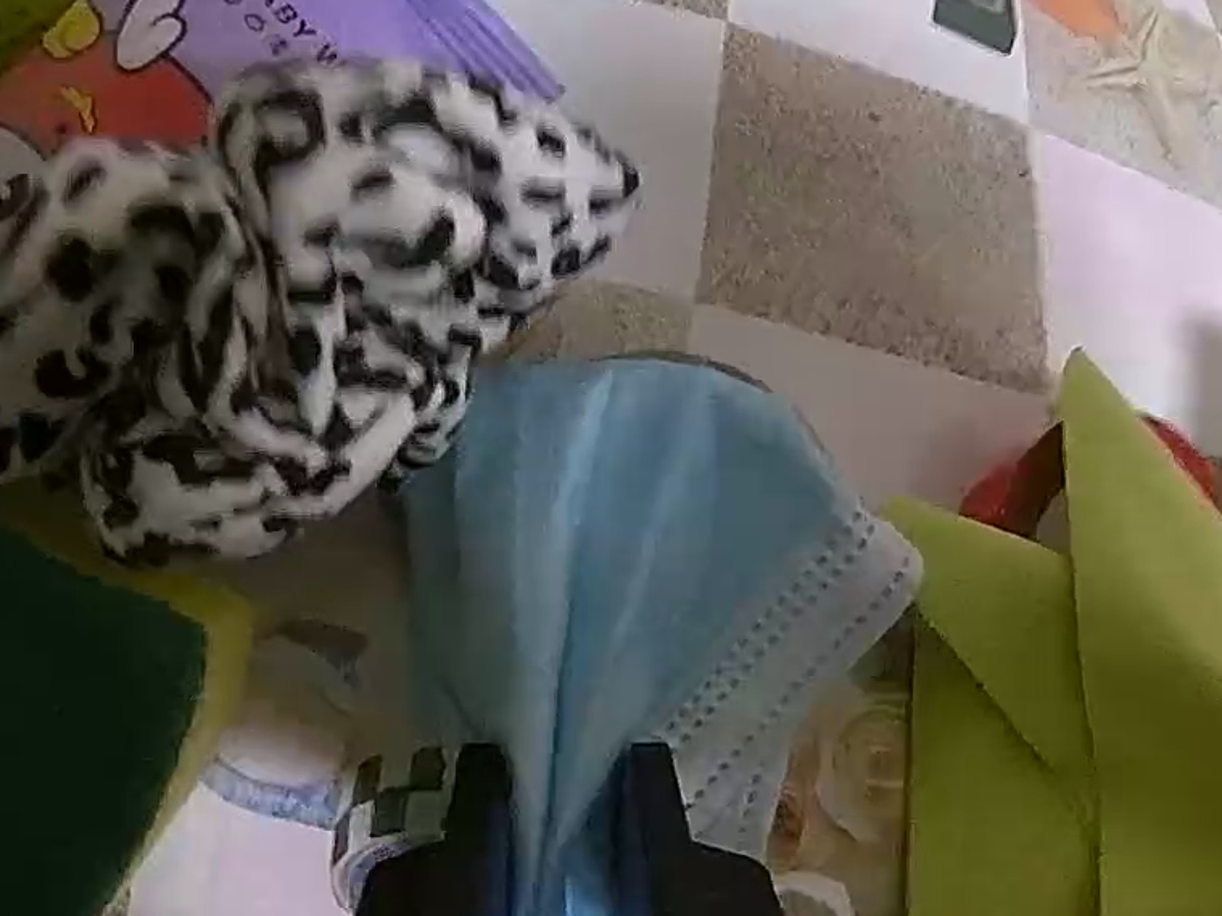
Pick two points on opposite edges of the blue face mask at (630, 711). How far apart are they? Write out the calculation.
Physical span ≈ 5.3 cm
Edges: (411, 580), (775, 798)
Span in pixels = √((775 - 411)² + (798 - 580)²) = 424 px
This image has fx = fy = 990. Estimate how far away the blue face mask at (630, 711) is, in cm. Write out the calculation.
Depth = focal length · physical span / span in pixels = 990 · 5.3 / 424 = 12.4 cm
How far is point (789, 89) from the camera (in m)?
0.164
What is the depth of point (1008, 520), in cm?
13.7
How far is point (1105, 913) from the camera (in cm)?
11.2
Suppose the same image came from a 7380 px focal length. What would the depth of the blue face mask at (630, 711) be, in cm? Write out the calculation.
Depth = focal length · physical span / span in pixels = 7380 · 5.3 / 424 = 92.2 cm
